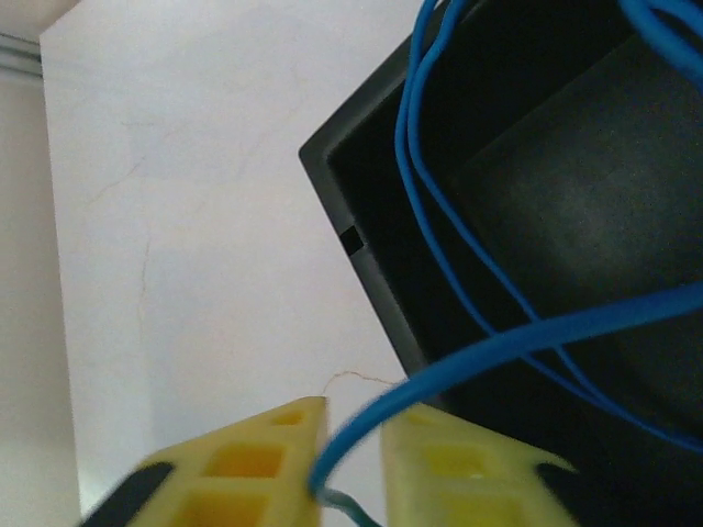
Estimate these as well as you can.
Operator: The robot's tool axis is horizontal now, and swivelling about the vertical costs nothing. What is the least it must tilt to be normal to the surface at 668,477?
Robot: roughly 89 degrees
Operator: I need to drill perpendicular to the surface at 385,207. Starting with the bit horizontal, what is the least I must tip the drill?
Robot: roughly 12 degrees
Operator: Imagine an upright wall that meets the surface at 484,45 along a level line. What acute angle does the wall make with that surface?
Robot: roughly 0 degrees
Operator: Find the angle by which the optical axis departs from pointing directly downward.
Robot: roughly 38 degrees
